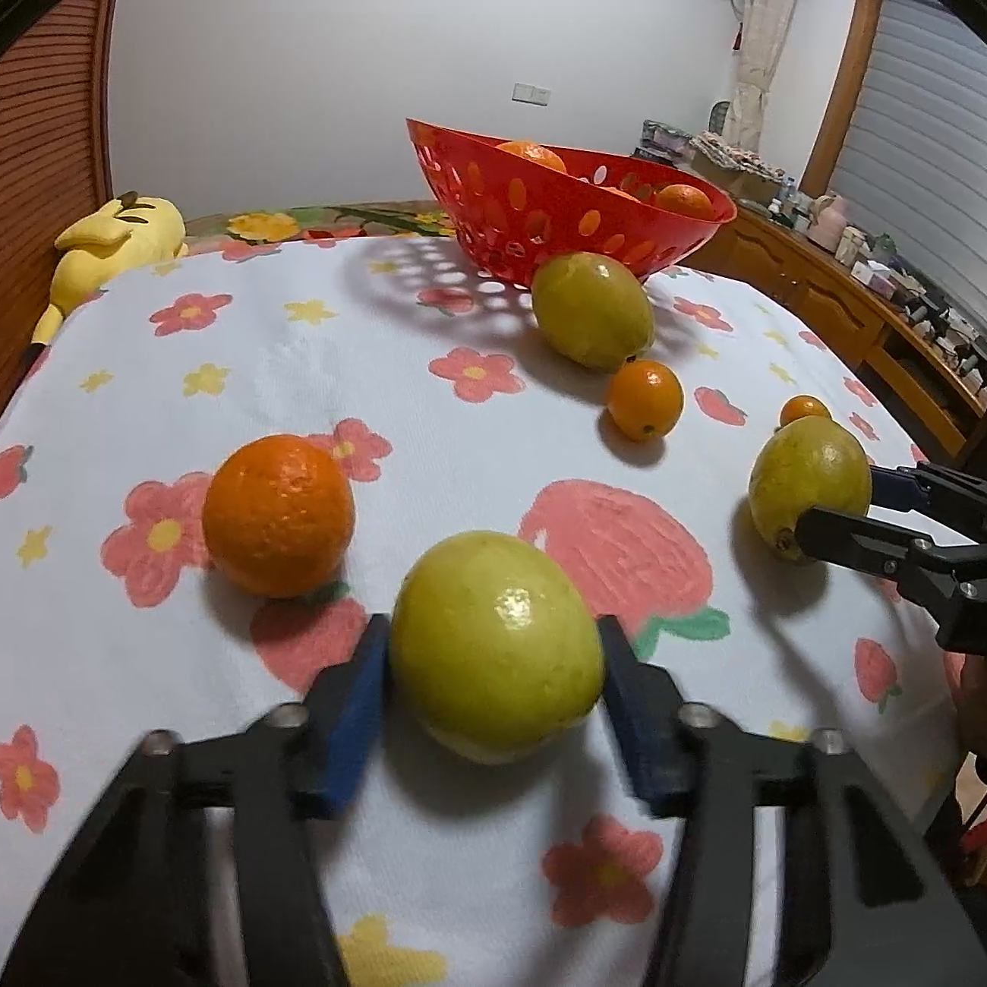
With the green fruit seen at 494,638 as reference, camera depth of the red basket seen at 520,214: farther.
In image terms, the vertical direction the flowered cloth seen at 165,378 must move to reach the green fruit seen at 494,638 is down.
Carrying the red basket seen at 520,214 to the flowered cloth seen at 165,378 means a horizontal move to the left in the frame.
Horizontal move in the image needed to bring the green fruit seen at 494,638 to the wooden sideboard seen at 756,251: right.
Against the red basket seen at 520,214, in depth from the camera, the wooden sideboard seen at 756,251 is farther.
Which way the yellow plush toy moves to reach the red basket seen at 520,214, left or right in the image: right.
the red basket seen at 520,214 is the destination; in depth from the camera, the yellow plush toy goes closer
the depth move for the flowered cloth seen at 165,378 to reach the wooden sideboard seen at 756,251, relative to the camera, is farther
